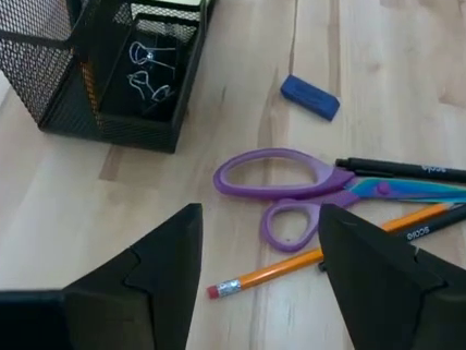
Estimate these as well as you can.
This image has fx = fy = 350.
If air were blown at the dark pen at [429, 170] from the photo's middle outward, which way would the dark pen at [429, 170] be pushed, right or left?
Right.

To stop the clips at [149, 56] from being pushed sideways into the blue eraser at [309, 97], which side of the clips at [149, 56] should a stopper go on, left or right, as the camera sees it?
Right.

If a scanner moves across this frame right to left, which of the blue eraser at [309, 97] or the dark pen at [429, 170] gets scanned earlier?
The dark pen.

Would a robot be mistaken if it reported that the clips at [149, 56] appears right of the purple-handled scissors at [298, 180] in the camera image?
Yes.

